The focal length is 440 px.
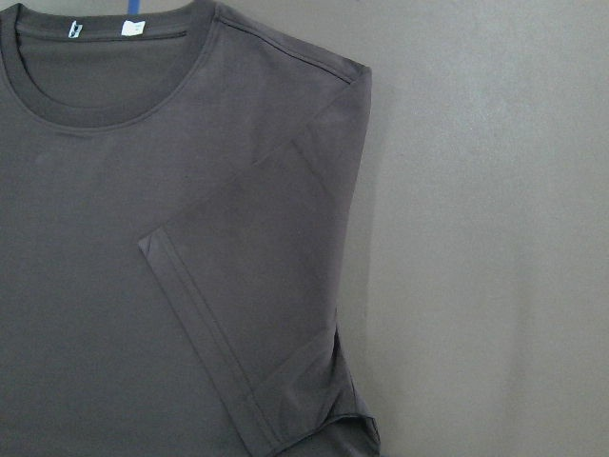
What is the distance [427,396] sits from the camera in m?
0.279

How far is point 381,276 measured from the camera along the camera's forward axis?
0.972ft

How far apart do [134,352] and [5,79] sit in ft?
0.859

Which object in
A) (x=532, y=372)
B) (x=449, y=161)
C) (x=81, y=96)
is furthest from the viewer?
(x=81, y=96)

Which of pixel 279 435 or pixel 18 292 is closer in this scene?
pixel 279 435

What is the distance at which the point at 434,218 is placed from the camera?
0.297m

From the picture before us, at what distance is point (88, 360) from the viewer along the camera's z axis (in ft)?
1.051

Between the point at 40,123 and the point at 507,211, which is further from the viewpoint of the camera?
the point at 40,123

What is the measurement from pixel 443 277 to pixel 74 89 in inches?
12.81

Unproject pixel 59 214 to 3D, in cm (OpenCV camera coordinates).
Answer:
(-19.3, -1.0, 34.5)

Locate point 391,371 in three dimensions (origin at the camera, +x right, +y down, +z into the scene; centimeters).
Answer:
(5.6, 9.4, 28.5)

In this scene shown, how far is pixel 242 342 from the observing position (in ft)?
0.992

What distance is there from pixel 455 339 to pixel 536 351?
4.8 centimetres

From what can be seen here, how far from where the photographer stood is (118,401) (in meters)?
0.312

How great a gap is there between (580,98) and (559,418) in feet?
0.676

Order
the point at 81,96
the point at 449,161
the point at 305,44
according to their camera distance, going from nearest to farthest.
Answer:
the point at 449,161 < the point at 305,44 < the point at 81,96

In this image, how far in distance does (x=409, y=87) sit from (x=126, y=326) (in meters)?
0.268

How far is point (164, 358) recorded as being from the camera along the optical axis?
0.311 metres

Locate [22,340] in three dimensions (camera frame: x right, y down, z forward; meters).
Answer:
(-0.214, 0.086, 0.332)

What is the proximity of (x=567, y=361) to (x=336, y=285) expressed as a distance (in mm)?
149

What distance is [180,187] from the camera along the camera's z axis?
0.331m

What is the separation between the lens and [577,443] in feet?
0.856

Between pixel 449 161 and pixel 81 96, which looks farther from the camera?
pixel 81 96
